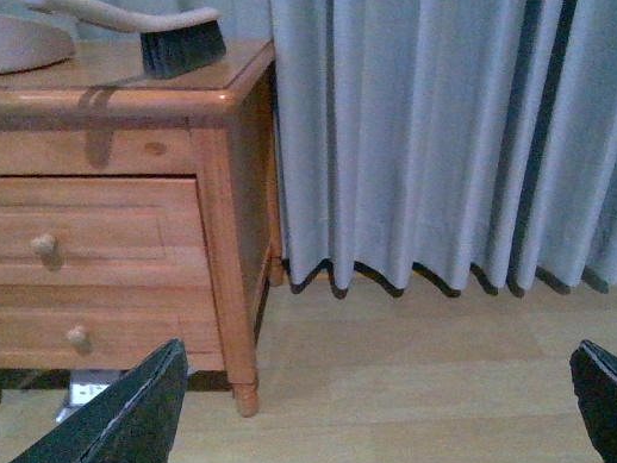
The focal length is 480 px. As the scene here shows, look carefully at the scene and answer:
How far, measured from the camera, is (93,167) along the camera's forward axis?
1.780ft

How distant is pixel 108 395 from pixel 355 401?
2.479 feet

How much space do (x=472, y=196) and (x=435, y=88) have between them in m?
0.199

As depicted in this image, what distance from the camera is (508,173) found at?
0.825m

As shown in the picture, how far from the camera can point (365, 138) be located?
851 millimetres

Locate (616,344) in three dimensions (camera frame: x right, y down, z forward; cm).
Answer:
(59.0, 21.7, 86.1)

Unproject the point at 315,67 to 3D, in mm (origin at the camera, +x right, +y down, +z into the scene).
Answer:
(12, -276, 811)

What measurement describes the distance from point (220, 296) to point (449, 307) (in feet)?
1.846

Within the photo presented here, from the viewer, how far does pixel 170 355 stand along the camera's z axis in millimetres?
94

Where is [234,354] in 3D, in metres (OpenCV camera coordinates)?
(-0.102, 0.170, 0.656)

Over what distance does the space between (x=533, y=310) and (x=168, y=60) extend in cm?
83.2

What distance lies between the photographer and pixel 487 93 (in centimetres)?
76.4

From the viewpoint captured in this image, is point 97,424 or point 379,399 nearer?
point 97,424

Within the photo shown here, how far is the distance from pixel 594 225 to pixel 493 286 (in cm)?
21.7

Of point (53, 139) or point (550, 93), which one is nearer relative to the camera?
point (53, 139)

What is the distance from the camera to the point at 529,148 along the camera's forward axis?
81.1cm

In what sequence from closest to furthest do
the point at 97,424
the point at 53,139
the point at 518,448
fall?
the point at 97,424
the point at 53,139
the point at 518,448

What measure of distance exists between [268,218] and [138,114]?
420 mm

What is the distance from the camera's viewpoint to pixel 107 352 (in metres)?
0.669

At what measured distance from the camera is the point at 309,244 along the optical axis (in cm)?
93.6

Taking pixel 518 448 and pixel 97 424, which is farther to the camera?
pixel 518 448

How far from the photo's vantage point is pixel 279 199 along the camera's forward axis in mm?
933

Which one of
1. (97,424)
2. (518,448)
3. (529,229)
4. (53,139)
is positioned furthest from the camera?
(529,229)
